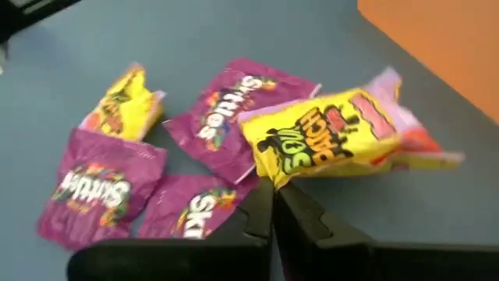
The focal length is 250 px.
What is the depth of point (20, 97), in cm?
26.8
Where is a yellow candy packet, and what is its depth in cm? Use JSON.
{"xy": [345, 133], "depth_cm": 9.6}
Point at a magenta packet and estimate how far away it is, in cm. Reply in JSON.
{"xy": [250, 87], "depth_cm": 16.5}
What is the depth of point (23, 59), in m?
0.321
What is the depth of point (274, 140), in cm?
10.8
